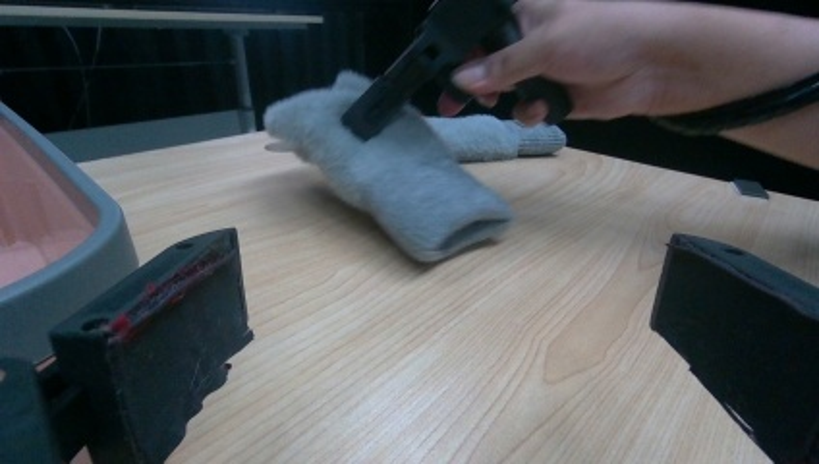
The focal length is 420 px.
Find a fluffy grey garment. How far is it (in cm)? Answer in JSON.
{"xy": [396, 174], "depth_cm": 26.3}
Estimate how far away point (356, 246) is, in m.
0.279
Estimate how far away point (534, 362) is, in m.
0.186
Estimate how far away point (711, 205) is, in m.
0.361
